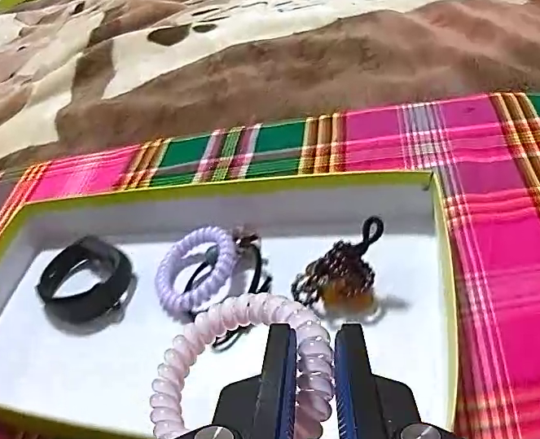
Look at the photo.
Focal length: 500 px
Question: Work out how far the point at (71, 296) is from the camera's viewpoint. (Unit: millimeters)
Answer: The camera is 294 mm from the point at (71, 296).

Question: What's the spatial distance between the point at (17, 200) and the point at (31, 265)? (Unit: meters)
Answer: My estimate is 0.106 m.

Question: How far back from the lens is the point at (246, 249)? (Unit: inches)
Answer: About 10.7 in.

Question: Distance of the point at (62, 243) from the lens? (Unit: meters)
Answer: It's roughly 0.335 m from the lens.

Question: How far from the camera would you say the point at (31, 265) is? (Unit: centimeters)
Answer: It's 33.0 cm away.

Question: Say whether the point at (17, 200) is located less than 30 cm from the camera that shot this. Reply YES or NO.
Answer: NO

